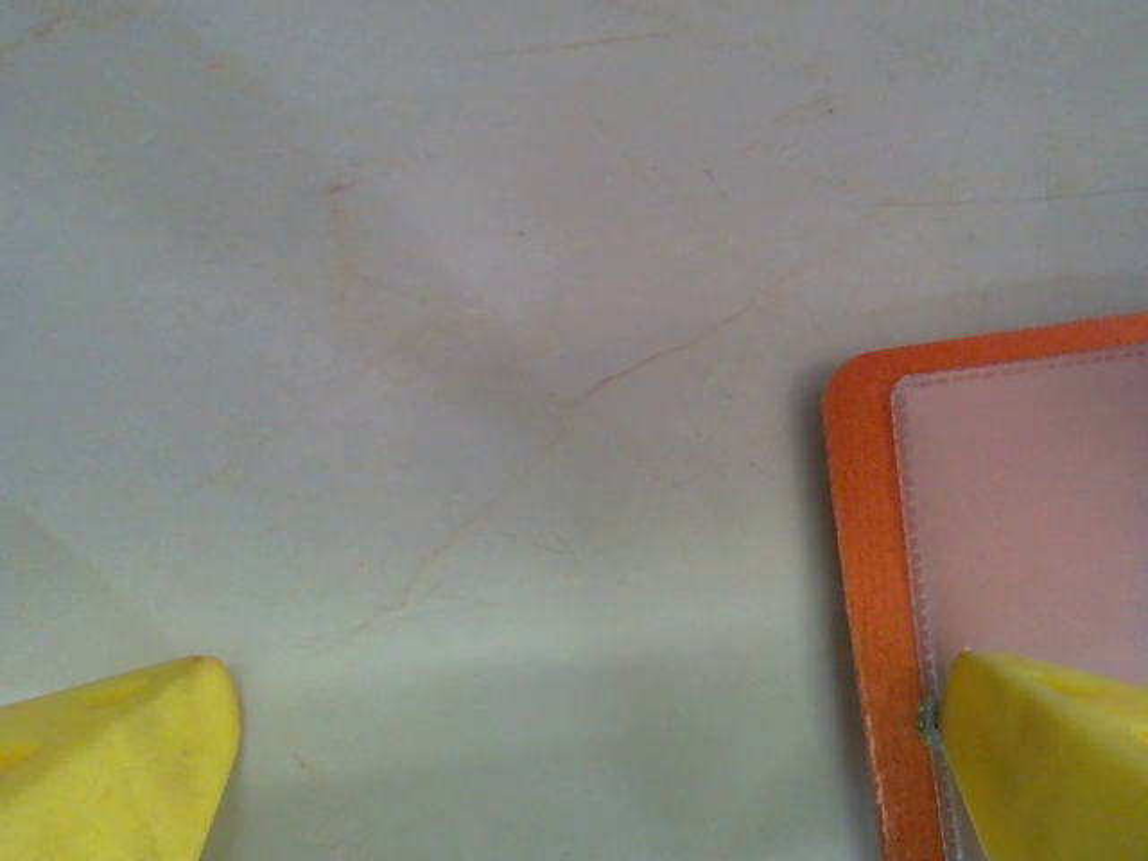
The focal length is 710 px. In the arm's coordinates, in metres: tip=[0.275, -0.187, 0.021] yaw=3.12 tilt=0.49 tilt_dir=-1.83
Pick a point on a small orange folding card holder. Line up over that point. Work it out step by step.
Small orange folding card holder: pixel (991, 452)
Where the gripper would land: (581, 677)
Offset right in the image ≈ 0.061 m
Offset up in the image ≈ 0.031 m
Image right, in the arm's axes = (cos(yaw), sin(yaw)) = (cos(3.12), sin(3.12)) = (-1.000, 0.022)
Image up, in the arm's axes = (-sin(yaw), cos(yaw)) = (-0.022, -1.000)
Move = offset right × image right + offset up × image up = 0.061 × (-1.000, 0.022) + 0.031 × (-0.022, -1.000) = (-0.062, -0.030) m
Goal = tip + move = (0.275, -0.187) + (-0.062, -0.030) = (0.213, -0.217) m
Distance to move = √((-0.062)² + (-0.030)²) = 0.069 m
Lined up before the move (within 0.02 m)? 0.069 ≥ 0.02, so no
